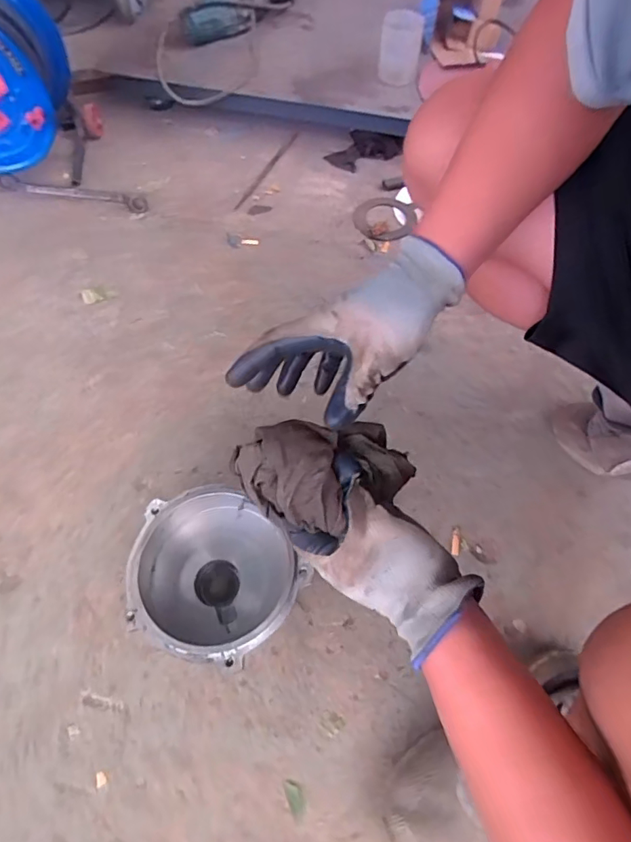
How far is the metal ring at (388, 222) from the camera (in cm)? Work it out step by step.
Edge pixels: (352, 221), (417, 221)
True size: about 13.7 cm
Size in the image = 417 - 352 = 65 px
Focal length: about 480 px
Depth = focal length * true size / size in the image = 480 * 13.7 / 65 = 101.2 cm
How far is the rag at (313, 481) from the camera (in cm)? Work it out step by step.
Edge pixels: (233, 469), (415, 469)
True size: about 14.8 cm
Size in the image = 415 - 233 = 182 px
Depth = focal length * true size / size in the image = 480 * 14.8 / 182 = 39.0 cm
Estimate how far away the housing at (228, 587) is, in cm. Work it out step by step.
Edge pixels: (125, 574), (310, 574)
True size: about 23.2 cm
Size in the image = 310 - 125 = 185 px
Depth = focal length * true size / size in the image = 480 * 23.2 / 185 = 60.2 cm
